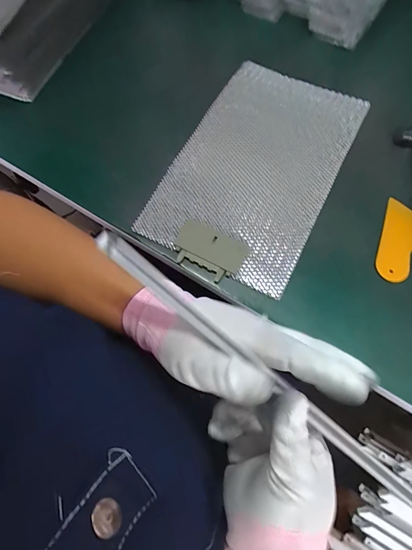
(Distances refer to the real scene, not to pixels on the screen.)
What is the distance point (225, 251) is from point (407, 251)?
0.718 ft

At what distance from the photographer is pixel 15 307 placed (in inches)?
8.50

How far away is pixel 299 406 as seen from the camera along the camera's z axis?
19.1cm

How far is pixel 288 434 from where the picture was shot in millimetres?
189

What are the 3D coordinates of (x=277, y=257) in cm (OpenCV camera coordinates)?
(8.5, -2.1, 37.2)

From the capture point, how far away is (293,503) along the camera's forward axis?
18.4 centimetres

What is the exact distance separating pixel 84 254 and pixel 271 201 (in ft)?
0.801

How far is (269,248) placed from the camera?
0.375 metres

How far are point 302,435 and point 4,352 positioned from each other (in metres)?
0.198

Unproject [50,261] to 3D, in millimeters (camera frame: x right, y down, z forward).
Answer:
(-124, -11, 246)

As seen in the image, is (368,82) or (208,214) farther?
(368,82)

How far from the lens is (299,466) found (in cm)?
18.9

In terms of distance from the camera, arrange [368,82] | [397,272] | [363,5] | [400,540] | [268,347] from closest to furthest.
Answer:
[268,347] < [397,272] < [400,540] < [363,5] < [368,82]

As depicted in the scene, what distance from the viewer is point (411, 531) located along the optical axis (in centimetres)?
41.0

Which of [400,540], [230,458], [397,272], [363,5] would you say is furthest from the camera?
[363,5]

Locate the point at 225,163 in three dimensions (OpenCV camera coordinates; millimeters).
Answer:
(27, -153, 426)

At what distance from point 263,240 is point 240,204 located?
5.9cm

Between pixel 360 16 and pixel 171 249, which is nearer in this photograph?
pixel 171 249

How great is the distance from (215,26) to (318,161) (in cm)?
46.3

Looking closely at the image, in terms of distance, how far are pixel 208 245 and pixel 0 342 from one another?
239mm

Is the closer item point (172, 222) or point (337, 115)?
point (172, 222)

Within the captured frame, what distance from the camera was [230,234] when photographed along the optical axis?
1.267 feet

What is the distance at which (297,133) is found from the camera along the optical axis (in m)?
0.444
